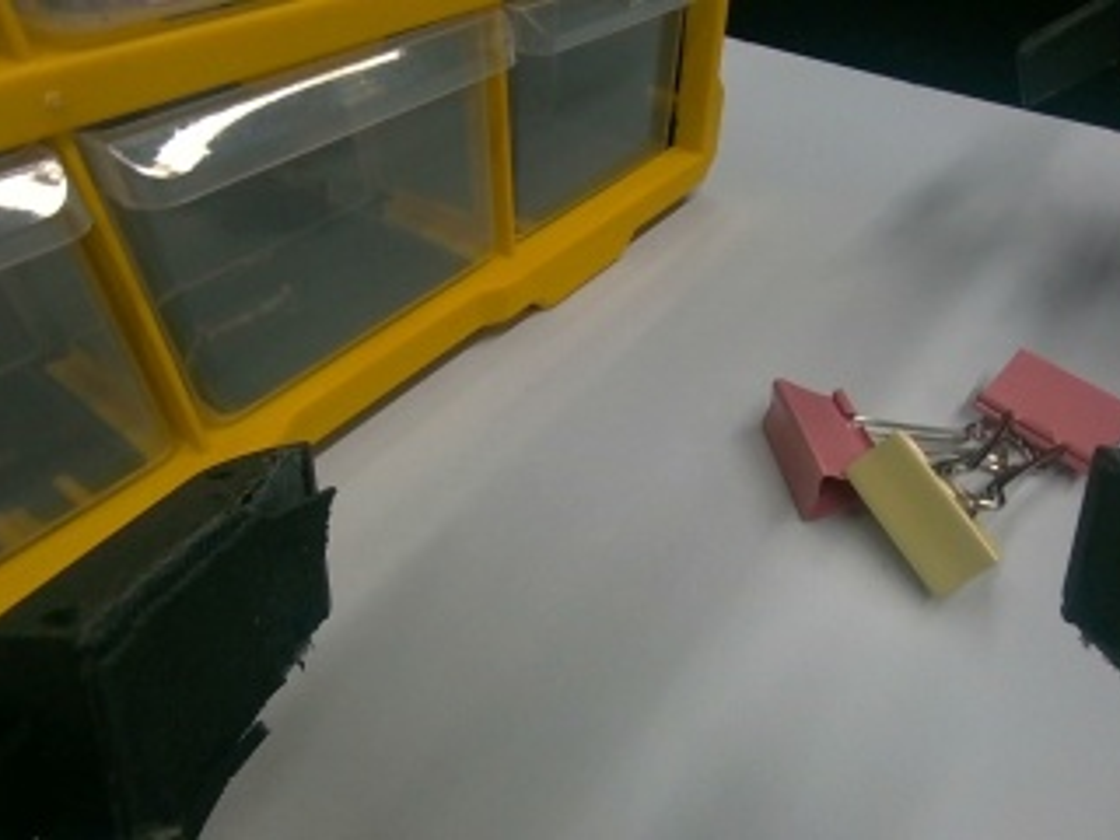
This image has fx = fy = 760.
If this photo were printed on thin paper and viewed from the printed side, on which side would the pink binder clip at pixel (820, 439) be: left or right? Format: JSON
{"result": "right"}
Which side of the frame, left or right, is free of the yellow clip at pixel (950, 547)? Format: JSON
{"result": "left"}
